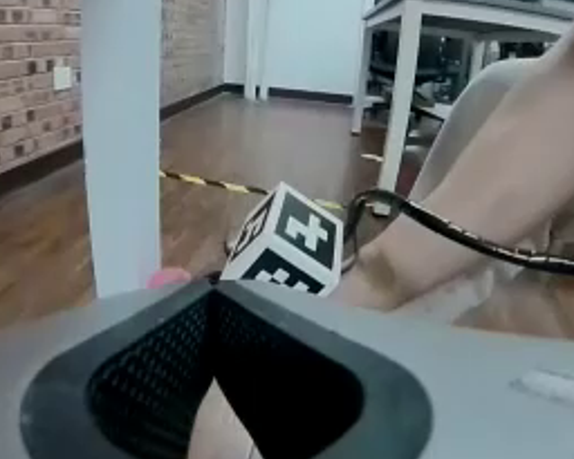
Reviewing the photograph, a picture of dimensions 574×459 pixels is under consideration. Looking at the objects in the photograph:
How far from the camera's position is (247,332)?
10.1 cm

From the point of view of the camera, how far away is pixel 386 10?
1.190m

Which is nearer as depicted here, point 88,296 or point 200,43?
point 88,296

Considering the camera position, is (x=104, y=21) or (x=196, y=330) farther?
(x=104, y=21)

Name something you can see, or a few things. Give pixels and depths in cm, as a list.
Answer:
- table leg [124,92]: 22.0 cm

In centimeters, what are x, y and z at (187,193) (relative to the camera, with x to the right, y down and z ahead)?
(-35.9, -12.1, 120.7)

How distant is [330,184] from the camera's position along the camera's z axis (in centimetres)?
143.9

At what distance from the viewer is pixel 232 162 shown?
1.520 m

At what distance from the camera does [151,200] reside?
11.90 inches

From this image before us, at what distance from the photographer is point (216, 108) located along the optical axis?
2.438m

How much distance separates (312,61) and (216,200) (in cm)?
217.1

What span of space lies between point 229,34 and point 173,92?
1.184 meters

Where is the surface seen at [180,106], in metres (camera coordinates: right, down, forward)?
(-0.747, -0.860, 2.216)

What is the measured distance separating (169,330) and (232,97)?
3.091 m

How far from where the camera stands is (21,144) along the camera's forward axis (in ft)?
3.121

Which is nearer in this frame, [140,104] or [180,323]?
[180,323]

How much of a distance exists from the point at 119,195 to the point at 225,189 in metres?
1.028

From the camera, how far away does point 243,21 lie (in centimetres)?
270.8
